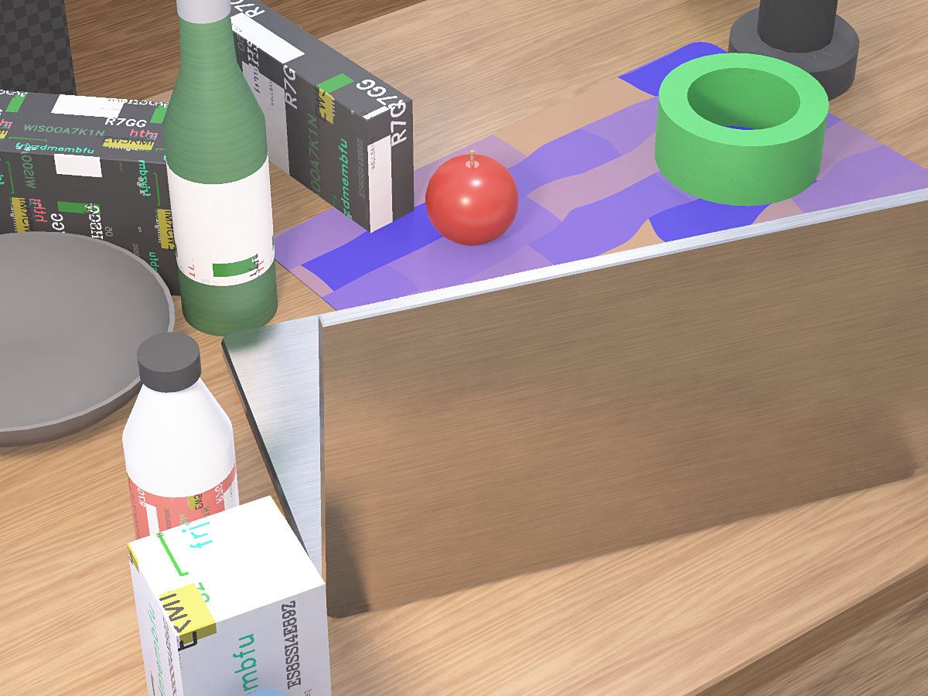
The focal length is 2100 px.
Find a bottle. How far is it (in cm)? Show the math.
Position in the image: (219, 180)
Opposite edges: (167, 170), (267, 163)
Size in pixels = √((267 − 167)² + (170 − 163)²) = 100 px
Physical size ≈ 5.9 cm
Depth = focal length × physical size / size in pixels = 2100 × 5.9 / 100 = 123.9 cm
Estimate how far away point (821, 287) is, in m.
1.047
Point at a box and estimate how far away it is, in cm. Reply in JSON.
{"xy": [327, 117], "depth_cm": 135.4}
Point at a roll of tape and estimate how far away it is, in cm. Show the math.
Position in the image: (738, 153)
Opposite edges: (658, 119), (823, 139)
Size in pixels = √((823 − 658)² + (139 − 119)²) = 166 px
Physical size ≈ 11.1 cm
Depth = focal length × physical size / size in pixels = 2100 × 11.1 / 166 = 140.4 cm
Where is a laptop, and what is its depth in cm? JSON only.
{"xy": [595, 400], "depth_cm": 105.2}
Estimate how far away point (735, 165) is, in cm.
138.0
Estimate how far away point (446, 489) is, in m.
1.064
